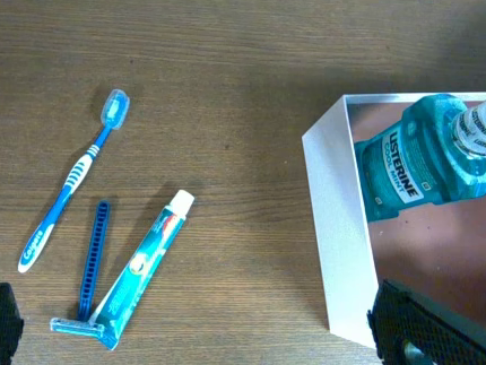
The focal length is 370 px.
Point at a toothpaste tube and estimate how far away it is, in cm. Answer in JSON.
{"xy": [105, 324], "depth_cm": 30.4}
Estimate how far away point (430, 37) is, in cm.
42.9
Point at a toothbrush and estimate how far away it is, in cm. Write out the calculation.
Location: (115, 107)
Endpoints: (26, 270), (124, 93)
Span in pixels = sqrt((124 - 26)^2 + (270 - 93)^2) = 202 px
Real span: about 18.2 cm
Distance = focal length * real span / span in pixels = 370 * 18.2 / 202 = 33.3 cm
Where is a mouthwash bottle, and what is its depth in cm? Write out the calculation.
Location: (422, 161)
Endpoints: (439, 94), (464, 199)
Span in pixels = sqrt((464 - 439)^2 + (199 - 94)^2) = 108 px
Real span: about 7.1 cm
Distance = focal length * real span / span in pixels = 370 * 7.1 / 108 = 24.3 cm
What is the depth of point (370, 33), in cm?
42.5
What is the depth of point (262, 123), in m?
0.38
